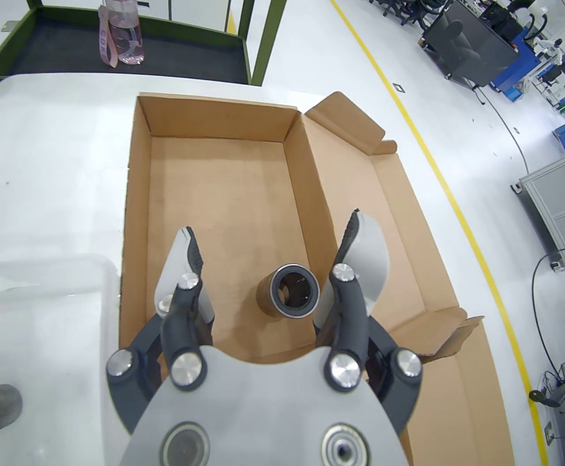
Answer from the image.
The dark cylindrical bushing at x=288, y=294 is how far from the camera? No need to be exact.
25 centimetres.
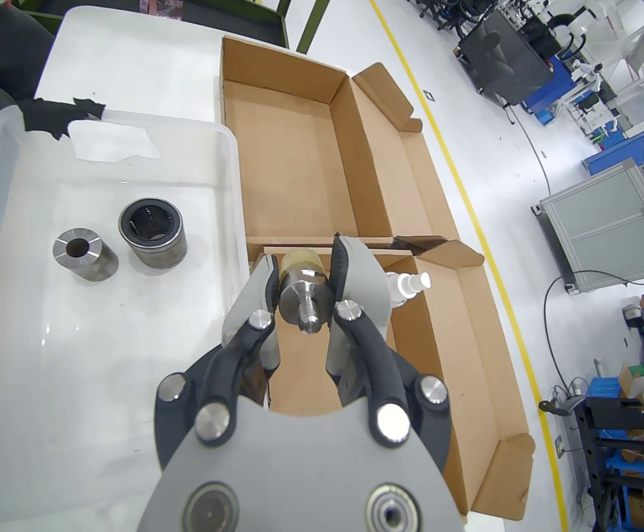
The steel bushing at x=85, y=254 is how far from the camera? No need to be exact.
22 centimetres.
